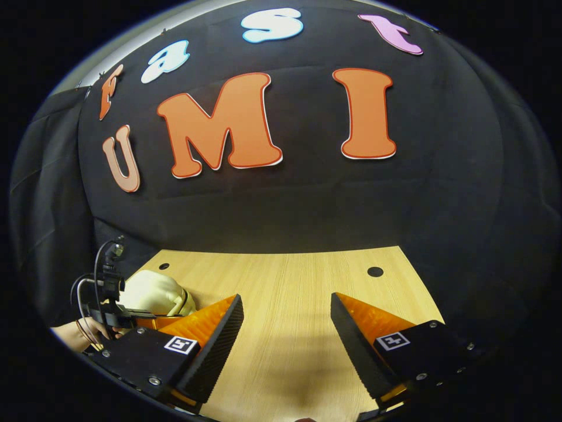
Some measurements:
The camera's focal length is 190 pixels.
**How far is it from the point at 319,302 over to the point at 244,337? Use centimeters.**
Approximately 23.3 centimeters.

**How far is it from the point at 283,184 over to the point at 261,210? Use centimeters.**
Approximately 12.4 centimeters.

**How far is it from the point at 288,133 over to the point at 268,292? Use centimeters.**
Approximately 51.4 centimeters.

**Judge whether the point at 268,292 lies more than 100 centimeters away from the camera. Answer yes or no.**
no

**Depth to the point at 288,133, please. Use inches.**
17.2 inches or so.

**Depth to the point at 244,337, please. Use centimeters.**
Estimated at 36.3 centimeters.

